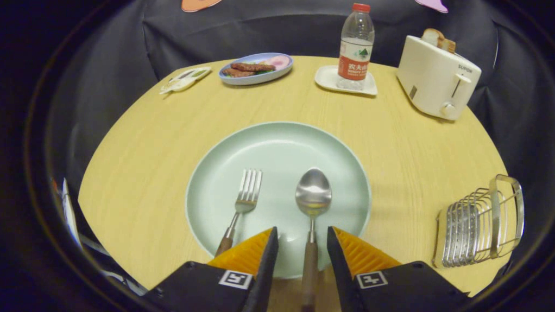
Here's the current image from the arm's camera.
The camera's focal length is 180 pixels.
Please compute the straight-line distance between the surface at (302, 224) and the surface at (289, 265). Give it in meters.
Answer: 0.052
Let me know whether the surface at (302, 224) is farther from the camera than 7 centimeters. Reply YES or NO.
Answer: YES
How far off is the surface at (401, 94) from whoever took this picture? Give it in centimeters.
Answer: 32.2
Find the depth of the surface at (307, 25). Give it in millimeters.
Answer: 473
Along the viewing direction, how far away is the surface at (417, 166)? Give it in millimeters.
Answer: 193
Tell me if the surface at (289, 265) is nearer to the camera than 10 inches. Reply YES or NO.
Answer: YES
